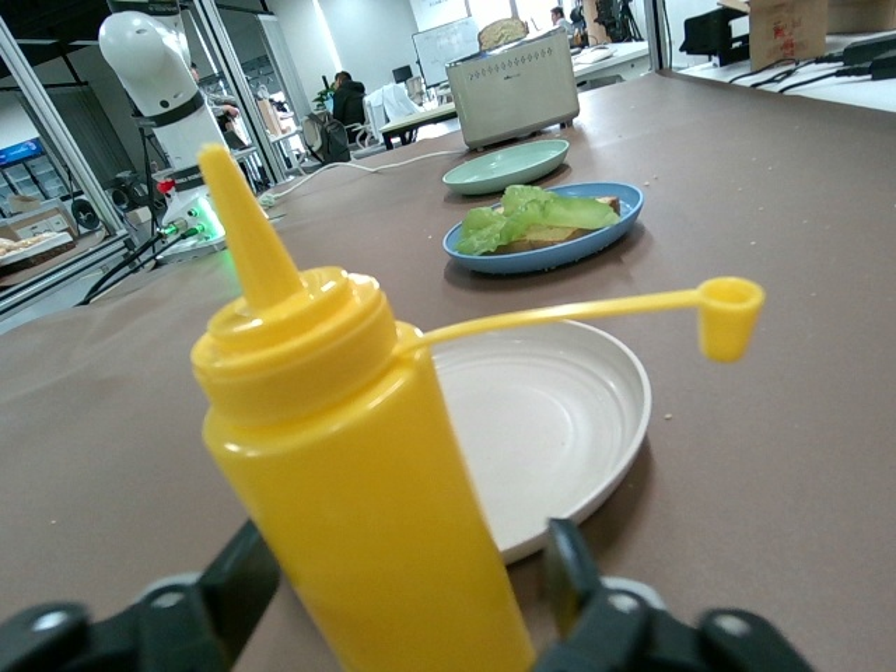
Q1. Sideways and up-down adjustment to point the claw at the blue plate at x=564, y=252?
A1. Right by 11 cm and up by 10 cm.

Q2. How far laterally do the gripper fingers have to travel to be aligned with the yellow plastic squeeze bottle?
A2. Left by 1 cm.

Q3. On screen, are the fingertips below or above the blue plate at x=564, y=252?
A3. Below.

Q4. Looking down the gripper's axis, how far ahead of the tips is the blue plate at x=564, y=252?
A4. 30 cm.

